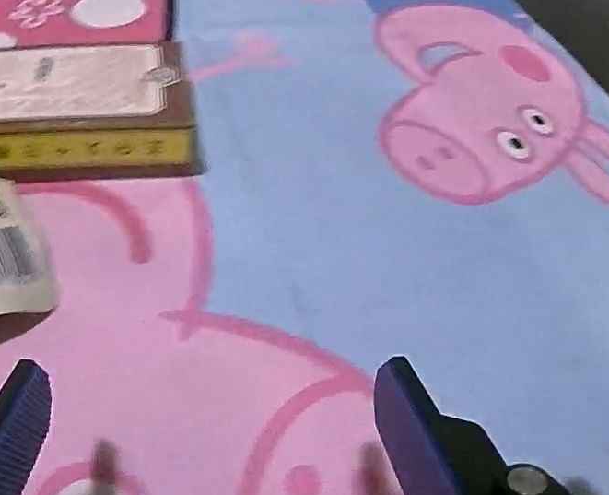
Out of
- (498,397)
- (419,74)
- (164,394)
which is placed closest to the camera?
(164,394)

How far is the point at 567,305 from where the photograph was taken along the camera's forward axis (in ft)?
0.722

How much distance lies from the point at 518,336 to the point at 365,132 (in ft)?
0.368

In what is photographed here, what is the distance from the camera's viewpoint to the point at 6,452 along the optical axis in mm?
85

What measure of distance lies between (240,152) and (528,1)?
0.547 m

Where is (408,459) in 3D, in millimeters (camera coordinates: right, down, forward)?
(21, 41, 103)

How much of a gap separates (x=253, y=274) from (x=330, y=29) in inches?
6.56

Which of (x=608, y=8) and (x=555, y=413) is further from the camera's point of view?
(x=608, y=8)

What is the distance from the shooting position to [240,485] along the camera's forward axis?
156mm

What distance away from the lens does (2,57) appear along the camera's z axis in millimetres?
202

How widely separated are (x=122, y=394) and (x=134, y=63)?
0.132m

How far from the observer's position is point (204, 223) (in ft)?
0.678

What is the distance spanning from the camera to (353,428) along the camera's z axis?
174mm

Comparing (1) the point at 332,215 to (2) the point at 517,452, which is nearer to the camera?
(2) the point at 517,452

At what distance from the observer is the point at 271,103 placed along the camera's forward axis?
251 mm

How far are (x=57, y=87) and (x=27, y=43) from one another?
0.083 meters

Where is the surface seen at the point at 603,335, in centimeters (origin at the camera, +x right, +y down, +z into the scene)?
(13.0, 3.8, 21.6)

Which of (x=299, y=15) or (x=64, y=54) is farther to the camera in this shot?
(x=299, y=15)

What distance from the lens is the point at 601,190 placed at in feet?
0.873

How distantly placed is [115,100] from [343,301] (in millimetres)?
112

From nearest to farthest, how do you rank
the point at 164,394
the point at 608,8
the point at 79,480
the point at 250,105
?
the point at 79,480 → the point at 164,394 → the point at 250,105 → the point at 608,8

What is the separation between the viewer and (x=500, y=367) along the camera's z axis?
198 mm

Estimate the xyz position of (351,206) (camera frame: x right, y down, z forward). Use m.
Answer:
(0.019, -0.016, 0.226)
